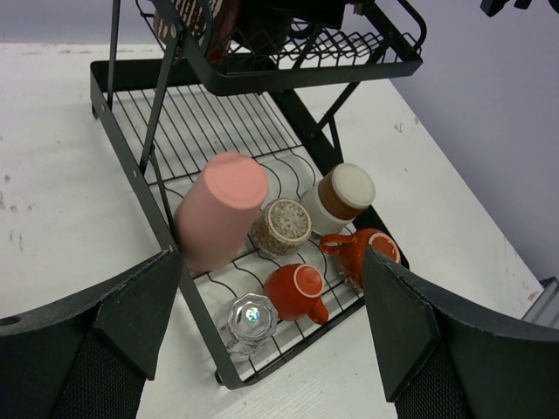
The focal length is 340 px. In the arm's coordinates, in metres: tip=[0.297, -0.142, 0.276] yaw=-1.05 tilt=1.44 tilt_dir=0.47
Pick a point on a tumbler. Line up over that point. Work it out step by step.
Tumbler: at (218, 209)
Where the gripper would land: (170, 365)
Error right in the image ≈ 0.000 m
Error up in the image ≈ 0.103 m
Image right, in the arm's axes = (cos(yaw), sin(yaw)) = (cos(-1.05), sin(-1.05)) = (0.498, -0.867)
Image up, in the arm's axes = (-sin(yaw), cos(yaw)) = (0.867, 0.498)
Move = error right × image right + error up × image up = 0.000 × (0.498, -0.867) + 0.103 × (0.867, 0.498) = (0.089, 0.051) m
Goal = tip + move = (0.297, -0.142) + (0.089, 0.051) = (0.386, -0.091) m
Length of the move = √(0.089² + 0.051²) = 0.103 m
Lined up to begin with (within 0.02 m)? 0.103 ≥ 0.02, so no
